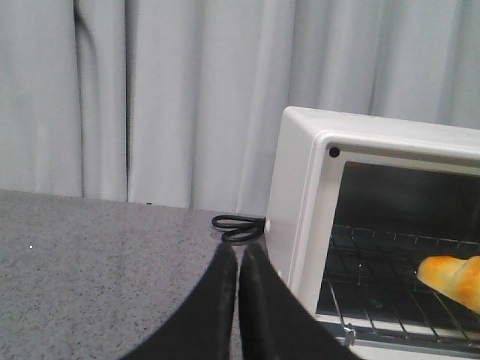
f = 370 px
### Approach-axis distance from fingertips to the bread, please. I need it in inches.
6.0

### Camera frame question: should the TCP go up or down to point at the bread?
down

